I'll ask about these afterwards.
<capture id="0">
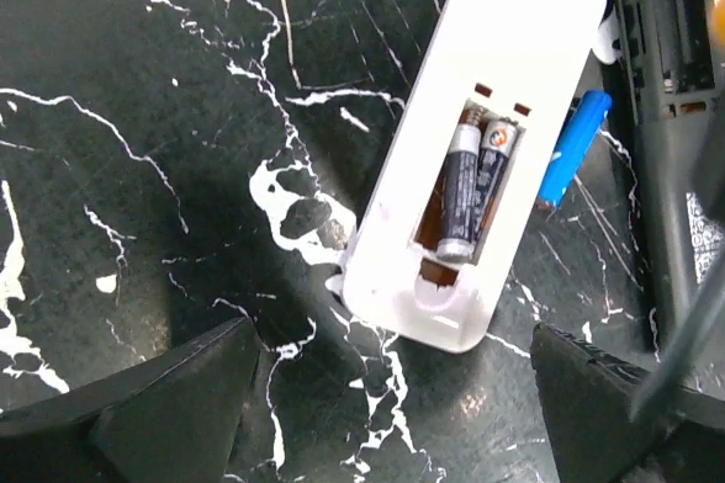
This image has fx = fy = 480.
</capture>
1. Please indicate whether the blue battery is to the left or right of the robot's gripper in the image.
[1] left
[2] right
[2]
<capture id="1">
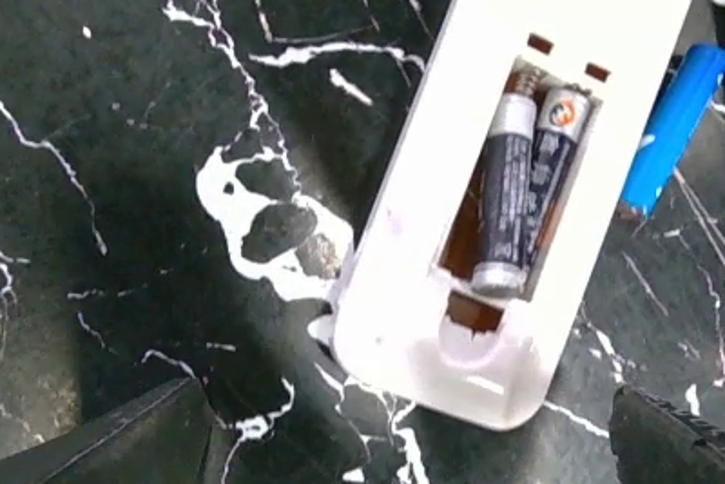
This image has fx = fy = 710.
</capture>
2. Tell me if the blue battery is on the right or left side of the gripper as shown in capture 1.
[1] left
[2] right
[2]
